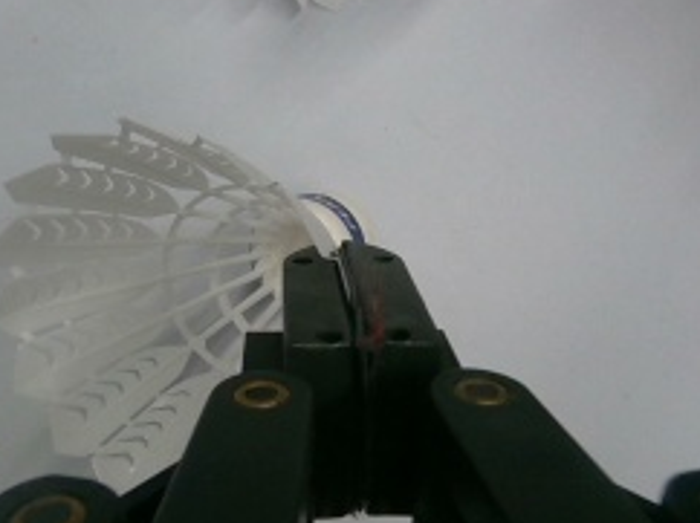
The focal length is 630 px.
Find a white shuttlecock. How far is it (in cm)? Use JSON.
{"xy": [125, 299], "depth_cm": 12.7}
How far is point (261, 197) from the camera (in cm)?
14.0
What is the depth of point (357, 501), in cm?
8.9
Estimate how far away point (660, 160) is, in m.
0.201
